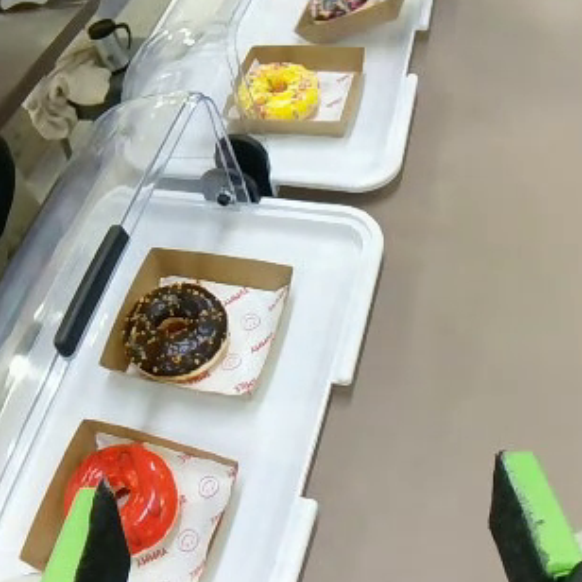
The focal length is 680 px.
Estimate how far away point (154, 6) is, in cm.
251.6
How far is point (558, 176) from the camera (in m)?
0.64
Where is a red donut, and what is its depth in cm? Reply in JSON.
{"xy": [138, 477], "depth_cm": 50.5}
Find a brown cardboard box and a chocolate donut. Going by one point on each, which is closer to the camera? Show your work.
Brown cardboard box: pixel (324, 57), depth ≈ 77.8 cm
Chocolate donut: pixel (176, 329), depth ≈ 58.7 cm
Comparison: 58.7 < 77.8
Closer: chocolate donut
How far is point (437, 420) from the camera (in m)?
0.53
